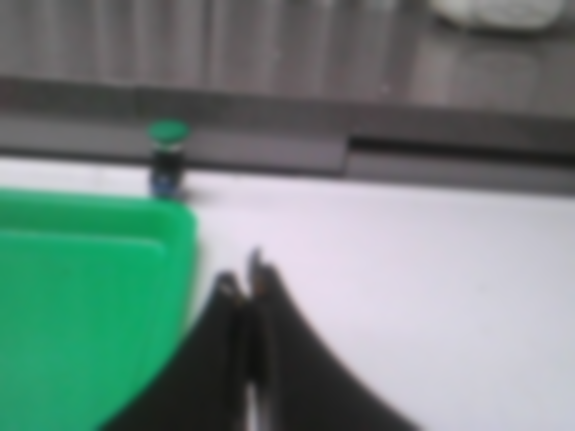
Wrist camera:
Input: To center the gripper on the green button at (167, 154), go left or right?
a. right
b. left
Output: b
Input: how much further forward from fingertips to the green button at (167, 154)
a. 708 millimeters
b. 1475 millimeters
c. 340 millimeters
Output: c
